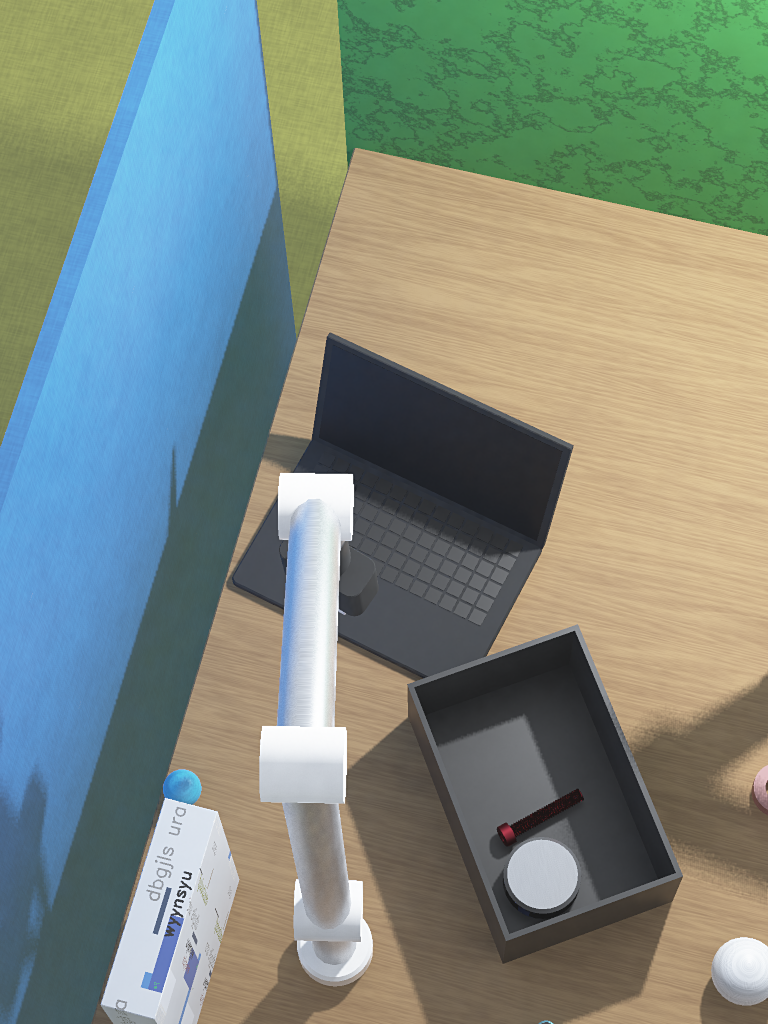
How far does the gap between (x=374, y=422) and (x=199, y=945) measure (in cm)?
64.6

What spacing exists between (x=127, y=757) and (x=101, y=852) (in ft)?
0.41

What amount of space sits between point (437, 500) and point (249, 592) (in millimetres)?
246

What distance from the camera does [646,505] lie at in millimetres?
2794

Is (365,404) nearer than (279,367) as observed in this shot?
Yes

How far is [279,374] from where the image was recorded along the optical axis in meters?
3.52

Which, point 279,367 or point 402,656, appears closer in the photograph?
point 402,656

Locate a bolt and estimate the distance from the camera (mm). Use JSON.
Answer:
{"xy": [537, 817], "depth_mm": 2633}

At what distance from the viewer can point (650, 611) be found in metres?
2.74

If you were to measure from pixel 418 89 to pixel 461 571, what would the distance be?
0.58m

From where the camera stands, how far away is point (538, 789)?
2.66m

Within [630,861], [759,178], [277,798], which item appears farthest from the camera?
[759,178]

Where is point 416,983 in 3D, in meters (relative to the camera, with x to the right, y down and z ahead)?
(0.035, 0.514, 2.588)

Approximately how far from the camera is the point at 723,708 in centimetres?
269.9

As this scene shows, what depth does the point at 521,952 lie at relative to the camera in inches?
101.25

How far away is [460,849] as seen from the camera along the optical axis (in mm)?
2626

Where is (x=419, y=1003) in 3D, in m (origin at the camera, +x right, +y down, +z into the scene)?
(0.039, 0.534, 2.580)

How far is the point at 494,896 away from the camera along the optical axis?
250.1cm
